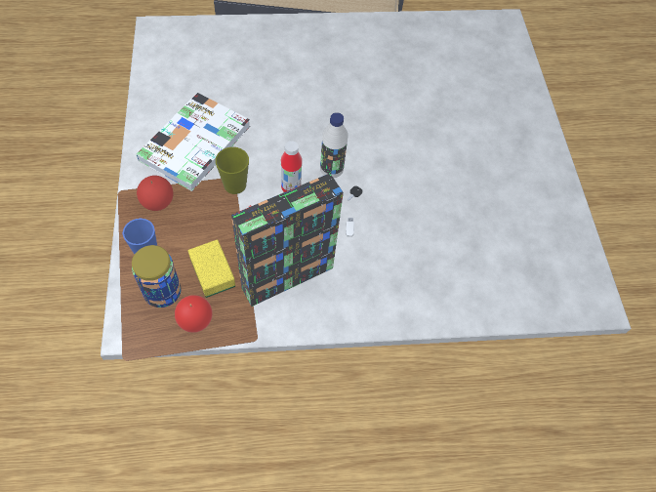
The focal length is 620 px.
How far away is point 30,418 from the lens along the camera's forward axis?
80.34 inches

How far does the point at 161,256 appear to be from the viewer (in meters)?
1.224

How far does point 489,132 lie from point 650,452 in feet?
4.202

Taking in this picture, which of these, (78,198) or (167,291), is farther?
(78,198)

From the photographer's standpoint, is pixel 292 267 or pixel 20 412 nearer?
pixel 292 267

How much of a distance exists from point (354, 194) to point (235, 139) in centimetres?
33.2

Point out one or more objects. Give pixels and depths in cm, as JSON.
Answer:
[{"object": "box", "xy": [287, 238], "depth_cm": 116.7}, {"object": "cup", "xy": [140, 234], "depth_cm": 133.2}, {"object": "bottle", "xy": [291, 167], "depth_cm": 139.2}, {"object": "jar", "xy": [156, 276], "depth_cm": 120.3}]

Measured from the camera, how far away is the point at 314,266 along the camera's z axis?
1328mm

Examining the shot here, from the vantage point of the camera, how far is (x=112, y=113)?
2.713 meters

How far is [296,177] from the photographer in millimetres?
1428

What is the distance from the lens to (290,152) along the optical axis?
4.464ft

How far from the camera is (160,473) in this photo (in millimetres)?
1980

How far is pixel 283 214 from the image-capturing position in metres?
1.103

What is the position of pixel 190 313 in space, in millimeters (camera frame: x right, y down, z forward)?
(-275, 136, 1241)

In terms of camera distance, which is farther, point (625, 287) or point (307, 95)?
point (625, 287)

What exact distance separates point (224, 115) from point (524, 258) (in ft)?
2.635

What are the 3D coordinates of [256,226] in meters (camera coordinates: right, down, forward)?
(-0.126, -0.033, 1.086)

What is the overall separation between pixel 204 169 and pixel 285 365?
3.093 ft
